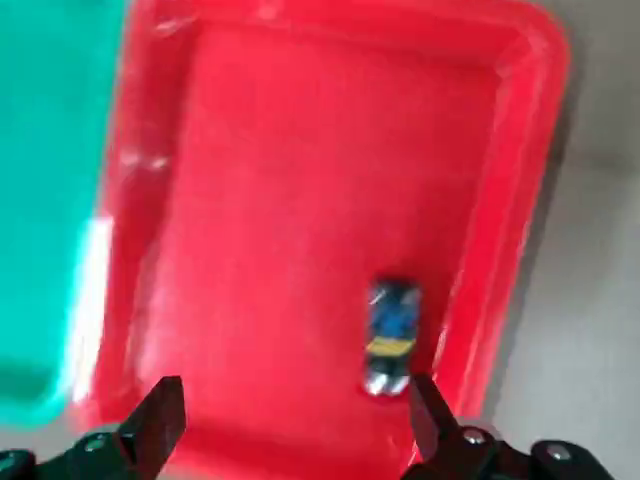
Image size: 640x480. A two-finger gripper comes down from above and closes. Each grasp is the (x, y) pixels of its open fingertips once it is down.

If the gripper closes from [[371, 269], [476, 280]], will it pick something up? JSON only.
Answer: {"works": false, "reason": "blocked"}

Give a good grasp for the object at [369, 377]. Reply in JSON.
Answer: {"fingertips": [[349, 324], [425, 333]]}

